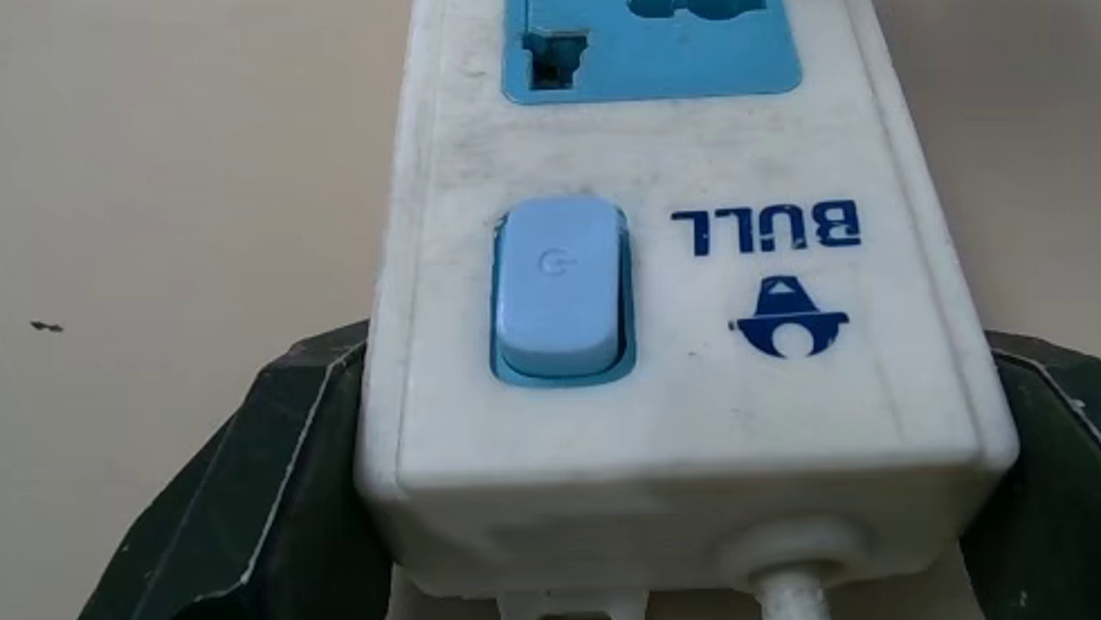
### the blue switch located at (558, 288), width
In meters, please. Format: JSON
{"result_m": 0.012}

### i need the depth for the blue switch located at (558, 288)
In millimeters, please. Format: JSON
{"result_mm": 75}

